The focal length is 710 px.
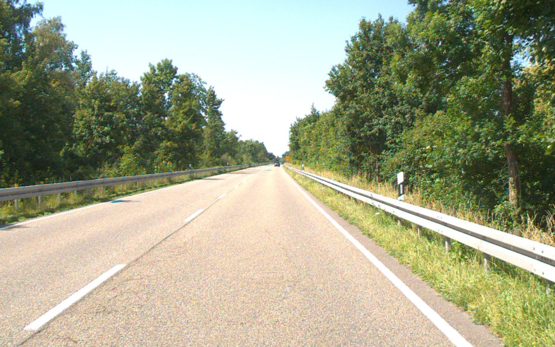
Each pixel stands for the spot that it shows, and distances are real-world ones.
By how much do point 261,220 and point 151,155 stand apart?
176 ft

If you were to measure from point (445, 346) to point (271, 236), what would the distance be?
905 centimetres

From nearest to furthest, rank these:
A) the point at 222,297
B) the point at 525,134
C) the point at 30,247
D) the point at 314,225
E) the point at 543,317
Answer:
1. the point at 543,317
2. the point at 222,297
3. the point at 30,247
4. the point at 314,225
5. the point at 525,134

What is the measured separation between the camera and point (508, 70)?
72.6 ft

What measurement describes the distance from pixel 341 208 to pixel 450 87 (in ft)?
19.9

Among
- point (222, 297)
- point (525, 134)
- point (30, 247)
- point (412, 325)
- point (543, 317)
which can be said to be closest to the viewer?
point (543, 317)

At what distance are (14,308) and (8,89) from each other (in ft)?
83.2

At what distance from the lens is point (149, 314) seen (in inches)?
291

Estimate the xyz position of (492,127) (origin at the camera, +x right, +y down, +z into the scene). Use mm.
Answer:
(6787, -1377, 22369)

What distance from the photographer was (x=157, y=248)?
41.8 feet

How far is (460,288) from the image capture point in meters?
8.05

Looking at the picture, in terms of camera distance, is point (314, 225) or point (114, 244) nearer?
point (114, 244)

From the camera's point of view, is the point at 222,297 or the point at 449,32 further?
the point at 449,32

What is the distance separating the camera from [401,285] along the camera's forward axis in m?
9.10

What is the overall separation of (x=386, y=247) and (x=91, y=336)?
7395mm

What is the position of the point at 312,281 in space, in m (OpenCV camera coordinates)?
(0.46, 1.34, 9.35)

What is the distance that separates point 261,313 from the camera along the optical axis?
7.38 metres

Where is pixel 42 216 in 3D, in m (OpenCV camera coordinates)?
(-6.46, 1.14, 19.72)

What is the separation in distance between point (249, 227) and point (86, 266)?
7066 mm

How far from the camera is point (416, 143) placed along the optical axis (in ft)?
109

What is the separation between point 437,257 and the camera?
10.3 metres

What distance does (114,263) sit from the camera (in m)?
10.8

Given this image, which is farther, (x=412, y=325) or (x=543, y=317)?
(x=412, y=325)
